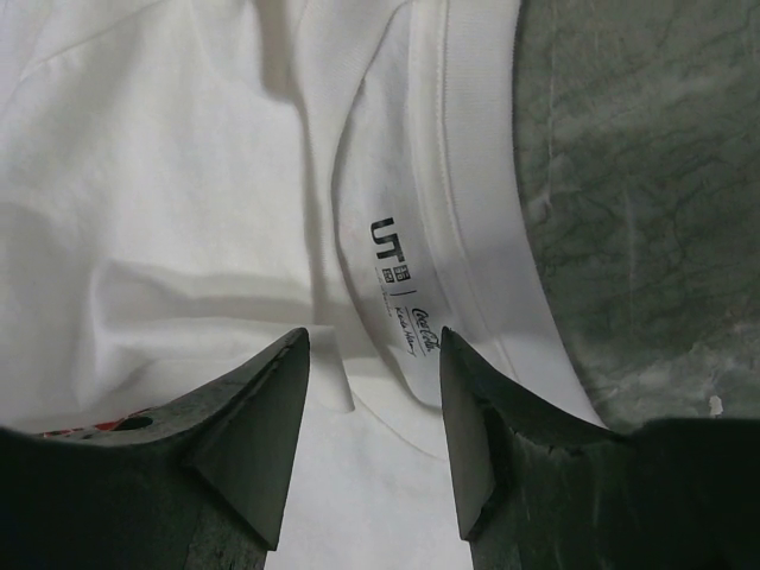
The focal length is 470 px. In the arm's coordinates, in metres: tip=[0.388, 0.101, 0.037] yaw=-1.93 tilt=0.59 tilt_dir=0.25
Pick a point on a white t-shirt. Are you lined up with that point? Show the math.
White t-shirt: at (207, 154)
Where the gripper would land: (394, 315)
Offset right in the picture ~ -0.075 m
Offset up in the picture ~ 0.052 m
Picture right, in the arm's axes = (cos(yaw), sin(yaw)) = (cos(-1.93), sin(-1.93)) = (-0.352, -0.936)
Picture up, in the arm's axes = (-sin(yaw), cos(yaw)) = (0.936, -0.352)
Move = offset right * picture right + offset up * picture up = -0.075 * (-0.352, -0.936) + 0.052 * (0.936, -0.352) = (0.075, 0.052) m
New position = tip + move = (0.388, 0.101) + (0.075, 0.052) = (0.463, 0.153) m
Length of the move = sqrt(0.075**2 + 0.052**2) = 0.091 m
Lined up (within 0.02 m)? 0.091 >= 0.02, so no
